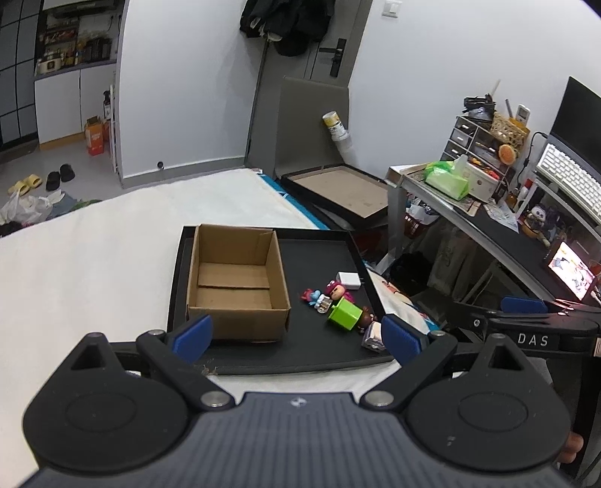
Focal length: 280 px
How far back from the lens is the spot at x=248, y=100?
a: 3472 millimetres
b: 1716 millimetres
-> b
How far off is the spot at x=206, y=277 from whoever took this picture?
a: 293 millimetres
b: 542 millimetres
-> b
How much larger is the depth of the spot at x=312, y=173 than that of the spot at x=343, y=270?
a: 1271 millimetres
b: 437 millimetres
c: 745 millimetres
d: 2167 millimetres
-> b
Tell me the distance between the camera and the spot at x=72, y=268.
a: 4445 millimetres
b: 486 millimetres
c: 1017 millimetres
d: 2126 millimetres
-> b
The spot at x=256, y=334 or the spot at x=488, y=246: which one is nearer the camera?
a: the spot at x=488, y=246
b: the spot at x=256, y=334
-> b
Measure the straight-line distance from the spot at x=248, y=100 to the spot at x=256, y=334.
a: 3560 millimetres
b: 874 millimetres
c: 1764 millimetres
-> c
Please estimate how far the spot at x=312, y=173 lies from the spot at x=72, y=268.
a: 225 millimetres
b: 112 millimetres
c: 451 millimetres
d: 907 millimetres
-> d
